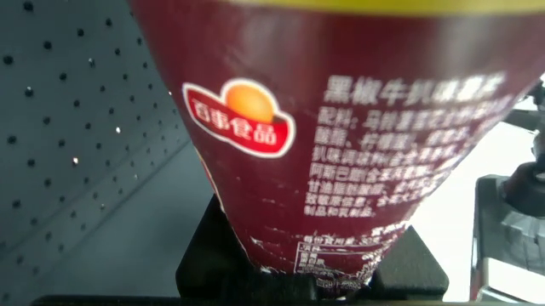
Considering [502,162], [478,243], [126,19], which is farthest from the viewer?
[502,162]

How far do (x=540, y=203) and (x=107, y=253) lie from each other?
2.057ft

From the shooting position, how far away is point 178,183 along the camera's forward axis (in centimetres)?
34.4

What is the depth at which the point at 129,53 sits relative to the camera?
0.804 ft

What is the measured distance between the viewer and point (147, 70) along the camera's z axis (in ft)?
0.89

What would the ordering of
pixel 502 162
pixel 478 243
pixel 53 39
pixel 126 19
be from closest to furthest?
pixel 53 39 < pixel 126 19 < pixel 478 243 < pixel 502 162

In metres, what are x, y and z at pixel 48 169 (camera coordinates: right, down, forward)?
(-0.181, 0.010, 0.223)

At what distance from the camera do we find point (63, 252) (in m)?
0.27

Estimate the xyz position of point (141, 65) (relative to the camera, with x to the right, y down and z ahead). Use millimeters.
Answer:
(-123, -87, 263)

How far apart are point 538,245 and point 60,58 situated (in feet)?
2.19

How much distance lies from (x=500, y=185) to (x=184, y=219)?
561mm

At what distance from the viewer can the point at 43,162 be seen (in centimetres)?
21.7

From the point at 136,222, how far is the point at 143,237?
0.068 ft

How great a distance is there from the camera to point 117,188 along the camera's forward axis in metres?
0.30

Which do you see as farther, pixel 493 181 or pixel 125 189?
pixel 493 181

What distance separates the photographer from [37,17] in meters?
0.17

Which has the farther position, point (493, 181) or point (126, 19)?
point (493, 181)

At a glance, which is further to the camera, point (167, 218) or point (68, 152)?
point (167, 218)

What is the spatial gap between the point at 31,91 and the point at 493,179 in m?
0.69

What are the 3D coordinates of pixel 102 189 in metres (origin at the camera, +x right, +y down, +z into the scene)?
(-0.172, 0.033, 0.282)

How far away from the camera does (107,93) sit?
242 mm

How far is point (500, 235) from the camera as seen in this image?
0.46 m

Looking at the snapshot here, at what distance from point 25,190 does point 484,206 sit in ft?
2.13
